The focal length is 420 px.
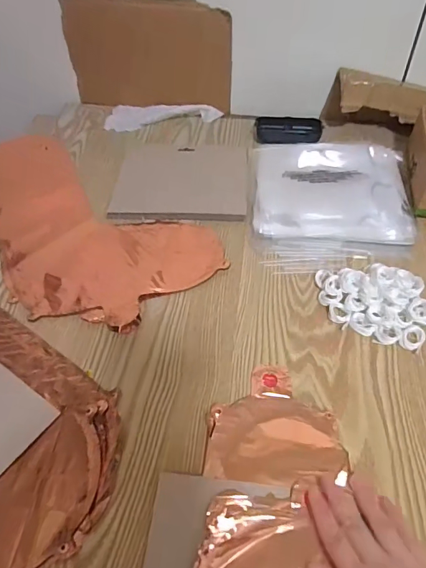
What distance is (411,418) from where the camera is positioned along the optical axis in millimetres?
399

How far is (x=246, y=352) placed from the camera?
45.0 centimetres

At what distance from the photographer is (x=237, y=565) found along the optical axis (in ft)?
1.067

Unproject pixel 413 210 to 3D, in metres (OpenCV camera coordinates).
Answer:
(0.278, -0.102, 0.578)

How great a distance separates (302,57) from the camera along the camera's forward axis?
2.364ft

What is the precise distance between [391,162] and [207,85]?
1.135 ft

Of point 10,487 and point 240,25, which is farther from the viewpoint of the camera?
point 240,25

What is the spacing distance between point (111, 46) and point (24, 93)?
12.78 inches

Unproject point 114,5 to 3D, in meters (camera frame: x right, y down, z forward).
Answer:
(-0.155, -0.441, 0.666)

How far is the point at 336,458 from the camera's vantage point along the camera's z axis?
14.72 inches

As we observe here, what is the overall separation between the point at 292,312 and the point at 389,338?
10.7 cm

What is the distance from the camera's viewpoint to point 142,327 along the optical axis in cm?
47.2

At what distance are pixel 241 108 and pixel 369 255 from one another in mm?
404

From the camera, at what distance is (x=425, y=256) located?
0.532m

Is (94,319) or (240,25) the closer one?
(94,319)

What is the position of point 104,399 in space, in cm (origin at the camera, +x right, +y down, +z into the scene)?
(-10.7, 11.4, 41.7)

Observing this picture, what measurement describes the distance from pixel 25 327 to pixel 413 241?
49.0 centimetres

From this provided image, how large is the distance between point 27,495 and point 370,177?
581 millimetres

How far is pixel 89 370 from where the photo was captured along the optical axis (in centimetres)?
44.2

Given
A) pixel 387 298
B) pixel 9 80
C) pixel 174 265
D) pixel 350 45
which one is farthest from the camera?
pixel 9 80

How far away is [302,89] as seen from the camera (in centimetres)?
74.7

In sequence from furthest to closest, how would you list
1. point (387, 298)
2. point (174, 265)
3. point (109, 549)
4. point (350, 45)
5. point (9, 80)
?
point (9, 80), point (350, 45), point (174, 265), point (387, 298), point (109, 549)
